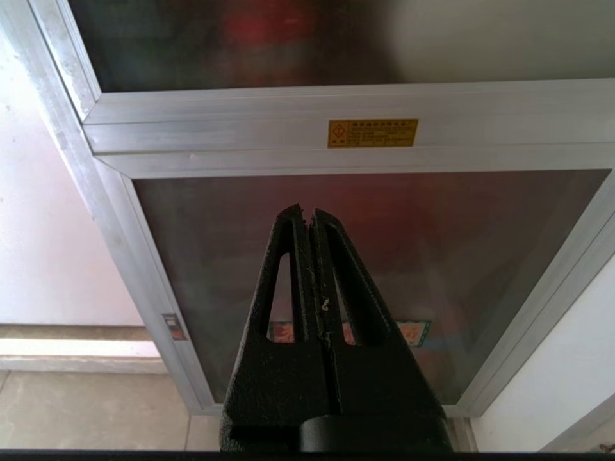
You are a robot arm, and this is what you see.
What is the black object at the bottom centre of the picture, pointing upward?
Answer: A black two-fingered gripper
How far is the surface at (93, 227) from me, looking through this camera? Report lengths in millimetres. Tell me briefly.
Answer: 839 mm or so.
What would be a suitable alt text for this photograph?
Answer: A view past a dark tool toward a framed door with glossy panels, seen from above.
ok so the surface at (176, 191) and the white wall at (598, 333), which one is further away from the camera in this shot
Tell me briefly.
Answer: It's the white wall at (598, 333).
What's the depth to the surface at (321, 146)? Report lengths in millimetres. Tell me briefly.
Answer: Estimated at 462 mm.
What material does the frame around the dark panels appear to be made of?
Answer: The frame appears to be made of silver-coloured metal, possibly aluminium.
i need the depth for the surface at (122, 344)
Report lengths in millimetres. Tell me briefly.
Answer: That's 1129 mm.
